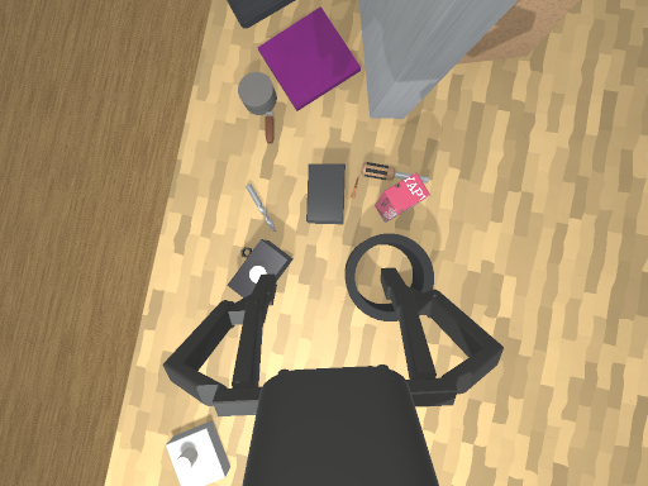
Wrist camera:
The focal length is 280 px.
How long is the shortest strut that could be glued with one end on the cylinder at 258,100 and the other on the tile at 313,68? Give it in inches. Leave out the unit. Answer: 0.4
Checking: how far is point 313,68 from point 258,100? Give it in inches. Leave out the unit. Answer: 3.3
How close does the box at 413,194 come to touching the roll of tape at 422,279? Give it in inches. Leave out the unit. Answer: 0.7
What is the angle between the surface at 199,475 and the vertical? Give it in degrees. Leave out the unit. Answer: 90
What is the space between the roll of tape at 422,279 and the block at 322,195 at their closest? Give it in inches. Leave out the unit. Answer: 1.3
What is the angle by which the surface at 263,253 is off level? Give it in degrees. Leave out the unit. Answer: 1
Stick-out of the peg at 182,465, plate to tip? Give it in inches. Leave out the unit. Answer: 0.7
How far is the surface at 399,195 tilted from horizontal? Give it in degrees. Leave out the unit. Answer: 0
